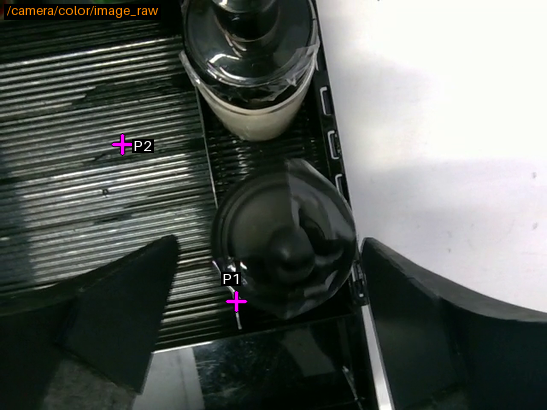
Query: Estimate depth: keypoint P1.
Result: 24.1 cm or so.
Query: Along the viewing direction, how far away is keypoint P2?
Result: Roughly 23.9 cm from the viewpoint.
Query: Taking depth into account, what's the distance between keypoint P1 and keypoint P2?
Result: Roughly 13.9 cm.
